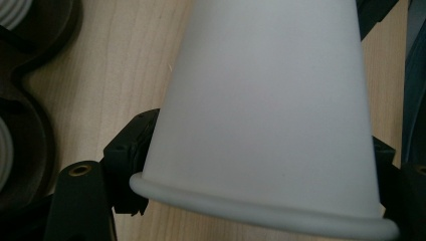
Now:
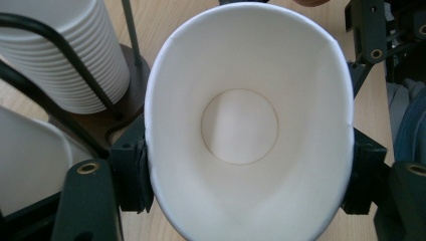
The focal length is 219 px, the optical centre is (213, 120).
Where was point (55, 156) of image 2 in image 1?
out of view
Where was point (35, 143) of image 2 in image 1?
out of view
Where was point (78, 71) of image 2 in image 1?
out of view
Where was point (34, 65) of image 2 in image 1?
out of view
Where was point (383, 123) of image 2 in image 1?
[398, 38]
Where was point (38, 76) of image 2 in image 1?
out of view
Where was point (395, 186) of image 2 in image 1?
on the gripper
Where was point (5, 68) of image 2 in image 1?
out of view
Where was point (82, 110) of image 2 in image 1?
out of view
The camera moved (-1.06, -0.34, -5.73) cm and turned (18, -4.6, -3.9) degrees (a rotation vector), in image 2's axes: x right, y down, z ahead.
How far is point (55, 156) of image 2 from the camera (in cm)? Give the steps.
Match in image 1: out of view, so can't triangulate
Estimated depth ~ 12.9 cm
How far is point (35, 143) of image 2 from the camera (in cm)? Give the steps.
Match in image 1: out of view, so can't triangulate
Estimated depth ~ 11.5 cm
